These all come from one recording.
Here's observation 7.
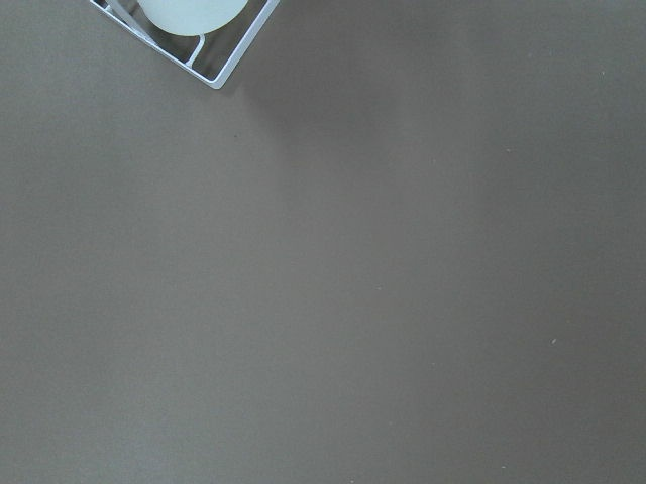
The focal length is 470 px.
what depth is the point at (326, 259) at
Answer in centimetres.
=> 36.1 cm
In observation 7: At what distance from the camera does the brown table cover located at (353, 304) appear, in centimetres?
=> 35.9 cm
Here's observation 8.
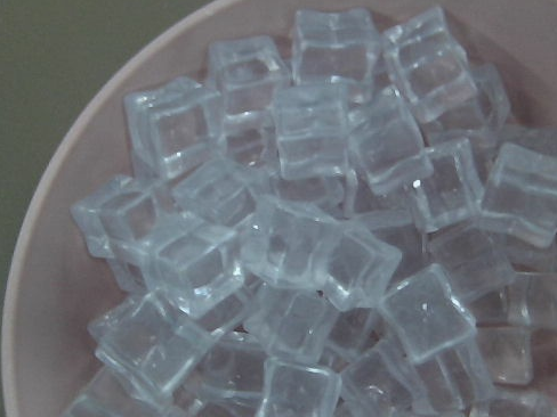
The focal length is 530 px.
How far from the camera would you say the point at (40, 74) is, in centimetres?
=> 28.2 cm
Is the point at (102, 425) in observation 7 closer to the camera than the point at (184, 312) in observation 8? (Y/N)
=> N
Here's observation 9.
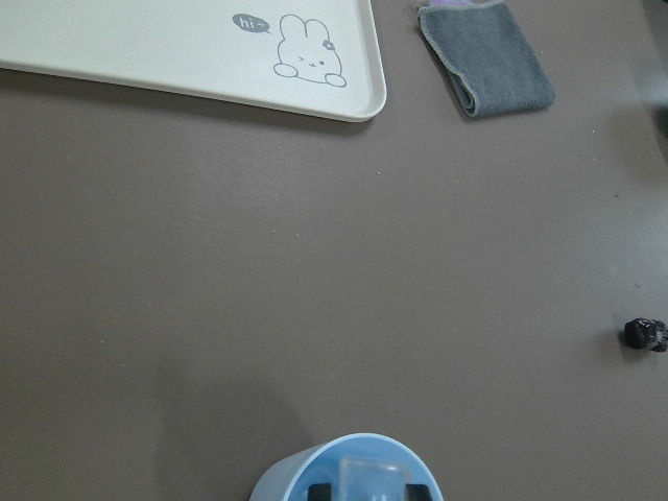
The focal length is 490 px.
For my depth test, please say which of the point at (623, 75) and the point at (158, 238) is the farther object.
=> the point at (623, 75)
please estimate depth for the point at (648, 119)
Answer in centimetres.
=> 56.7 cm
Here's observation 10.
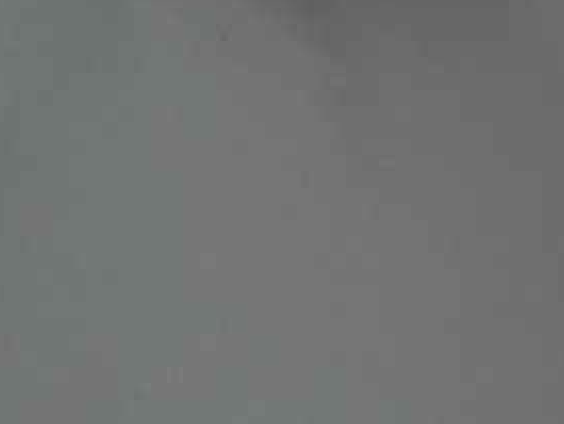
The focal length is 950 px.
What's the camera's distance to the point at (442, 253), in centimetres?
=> 37.8 cm
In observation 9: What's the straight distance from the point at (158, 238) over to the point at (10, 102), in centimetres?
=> 11.2 cm
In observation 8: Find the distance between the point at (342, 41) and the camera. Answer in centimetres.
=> 16.3 cm
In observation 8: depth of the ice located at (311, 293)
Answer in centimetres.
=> 17.2 cm
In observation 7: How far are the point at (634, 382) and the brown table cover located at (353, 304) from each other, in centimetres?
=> 21.5 cm
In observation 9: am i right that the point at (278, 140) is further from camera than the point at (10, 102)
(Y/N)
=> Y
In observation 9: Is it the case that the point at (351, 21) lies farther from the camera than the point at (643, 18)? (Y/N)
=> N
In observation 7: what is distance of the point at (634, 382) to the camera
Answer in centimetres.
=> 34.6 cm
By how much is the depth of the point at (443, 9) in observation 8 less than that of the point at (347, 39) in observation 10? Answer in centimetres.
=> 22.8 cm
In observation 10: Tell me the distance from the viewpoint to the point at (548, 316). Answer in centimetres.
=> 37.0 cm
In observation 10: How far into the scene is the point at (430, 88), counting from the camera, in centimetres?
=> 38.0 cm
